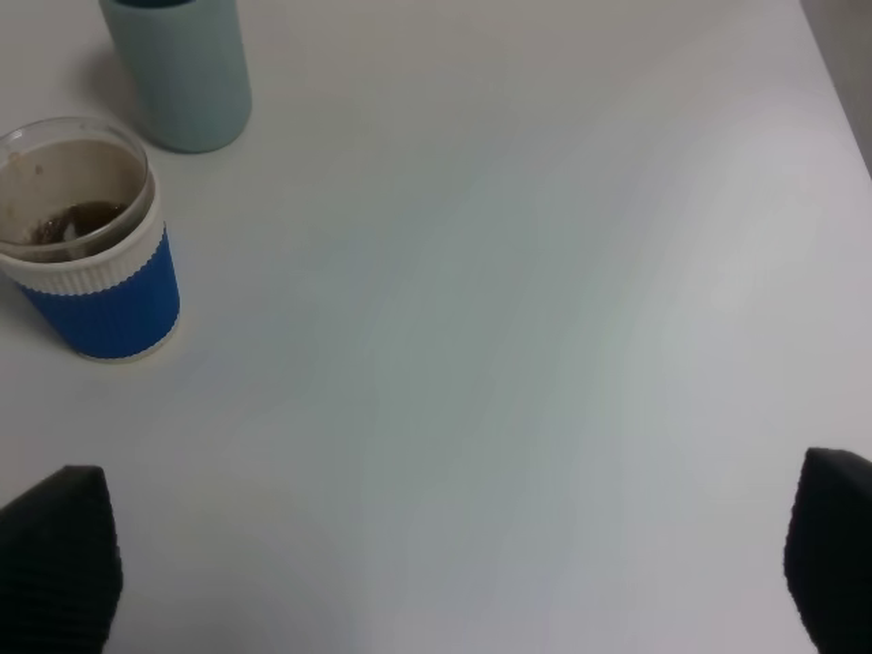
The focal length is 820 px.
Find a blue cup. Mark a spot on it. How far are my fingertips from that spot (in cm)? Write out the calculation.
Where the fingertips would meet: at (465, 542), depth ≈ 12.0 cm
Blue cup: at (89, 260), depth ≈ 31.5 cm
Forward = object depth - fingertip depth = 31.5 - 12.0 = 19.5 cm
Right of the fingertips ≈ -13.6 cm
Down from the fingertips ≈ -5.8 cm
Total distance = √(forward² + right² + down²) = √(19.5² + (-13.6)² + (-5.8)²) = 24.5 cm
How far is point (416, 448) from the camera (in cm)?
36.7
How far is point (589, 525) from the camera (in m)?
0.347
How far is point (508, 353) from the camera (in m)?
0.401
